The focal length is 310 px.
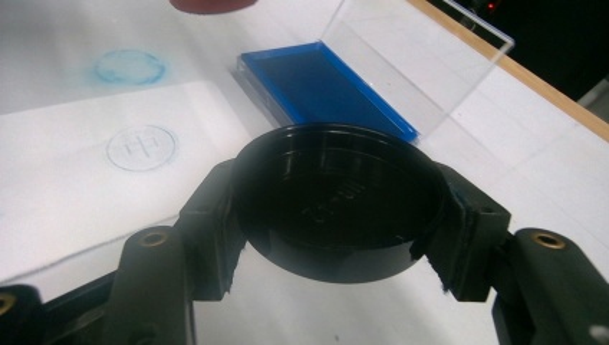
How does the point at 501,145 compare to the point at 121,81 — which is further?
the point at 501,145

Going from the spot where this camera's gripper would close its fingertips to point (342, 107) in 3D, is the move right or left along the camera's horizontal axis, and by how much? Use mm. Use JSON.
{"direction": "right", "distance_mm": 21}

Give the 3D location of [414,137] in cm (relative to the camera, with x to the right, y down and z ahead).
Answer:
(8.2, -2.6, 23.2)

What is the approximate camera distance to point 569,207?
0.812ft

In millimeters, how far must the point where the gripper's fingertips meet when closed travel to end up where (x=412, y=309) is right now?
100

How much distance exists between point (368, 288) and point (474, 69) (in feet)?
0.534

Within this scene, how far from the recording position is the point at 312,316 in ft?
0.504

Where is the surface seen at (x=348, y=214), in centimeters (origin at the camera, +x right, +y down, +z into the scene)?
(1.2, 1.2, 8.5)

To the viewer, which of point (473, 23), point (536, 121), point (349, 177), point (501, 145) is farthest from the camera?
point (536, 121)

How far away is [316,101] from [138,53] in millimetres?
149

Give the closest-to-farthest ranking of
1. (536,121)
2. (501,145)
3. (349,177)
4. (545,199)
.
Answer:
(349,177) < (545,199) < (501,145) < (536,121)

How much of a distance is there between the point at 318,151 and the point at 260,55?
194mm

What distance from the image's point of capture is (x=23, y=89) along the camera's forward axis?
0.663ft

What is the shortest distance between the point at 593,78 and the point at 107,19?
1752 millimetres

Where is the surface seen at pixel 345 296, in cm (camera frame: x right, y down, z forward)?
(2.2, 6.5, 16.3)

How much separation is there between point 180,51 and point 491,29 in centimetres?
23.5

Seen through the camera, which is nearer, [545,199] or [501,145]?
[545,199]

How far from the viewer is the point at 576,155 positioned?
296 mm

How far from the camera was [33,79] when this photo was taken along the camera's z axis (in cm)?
20.9

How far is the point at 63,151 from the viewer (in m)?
0.180

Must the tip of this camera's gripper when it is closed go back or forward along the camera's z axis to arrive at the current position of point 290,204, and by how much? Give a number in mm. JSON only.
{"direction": "back", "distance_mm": 27}

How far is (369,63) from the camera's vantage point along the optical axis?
0.319 metres

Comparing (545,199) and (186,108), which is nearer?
(186,108)

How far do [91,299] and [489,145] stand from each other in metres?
0.302

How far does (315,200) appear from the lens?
0.086 m

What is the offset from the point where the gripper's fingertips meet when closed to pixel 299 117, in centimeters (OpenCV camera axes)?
(-1.2, -4.5, 10.8)

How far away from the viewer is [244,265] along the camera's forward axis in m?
0.162
